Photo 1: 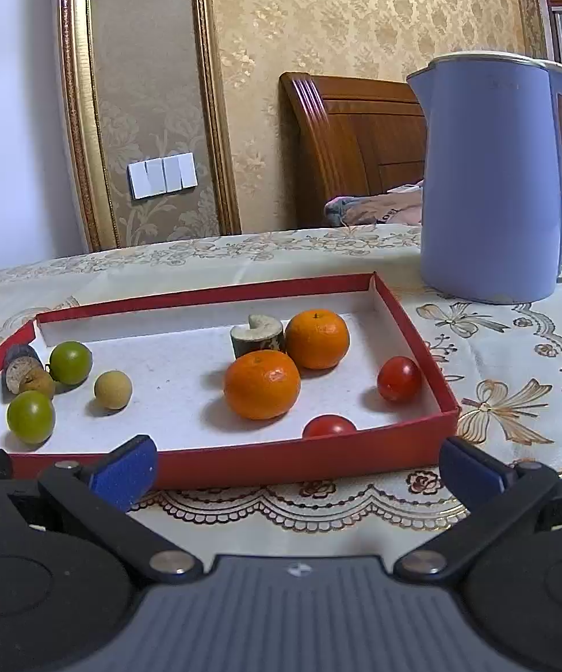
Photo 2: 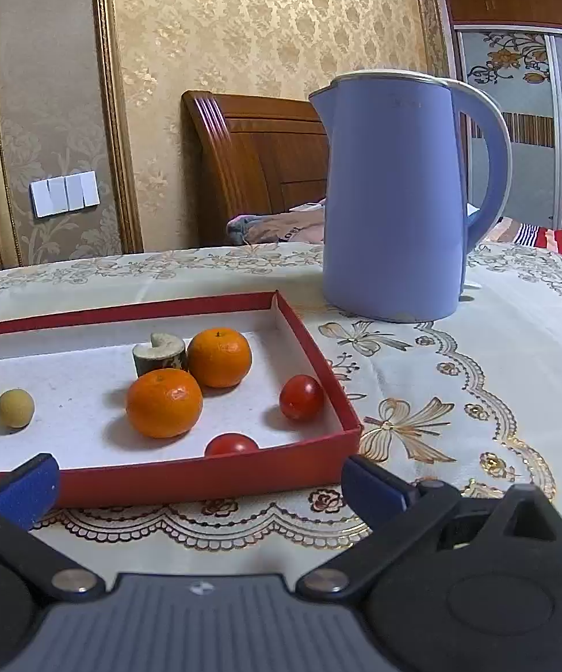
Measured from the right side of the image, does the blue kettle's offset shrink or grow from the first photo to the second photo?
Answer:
grow
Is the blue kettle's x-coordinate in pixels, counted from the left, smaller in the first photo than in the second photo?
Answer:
no
